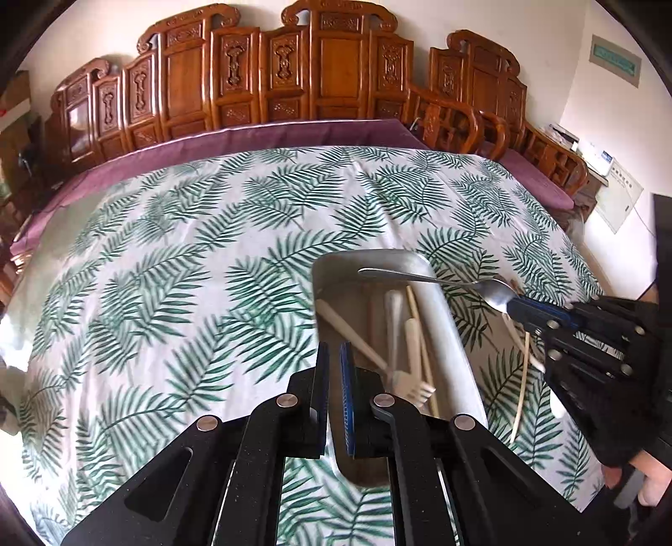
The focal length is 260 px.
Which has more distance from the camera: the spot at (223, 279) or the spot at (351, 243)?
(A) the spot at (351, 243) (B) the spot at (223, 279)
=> A
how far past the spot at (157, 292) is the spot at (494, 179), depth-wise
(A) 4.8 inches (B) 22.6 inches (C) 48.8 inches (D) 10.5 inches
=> D
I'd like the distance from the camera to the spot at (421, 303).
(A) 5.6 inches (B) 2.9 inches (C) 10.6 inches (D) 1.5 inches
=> C
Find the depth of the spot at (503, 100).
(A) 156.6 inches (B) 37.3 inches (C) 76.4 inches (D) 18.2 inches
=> B
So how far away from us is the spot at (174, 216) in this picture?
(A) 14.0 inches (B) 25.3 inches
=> A
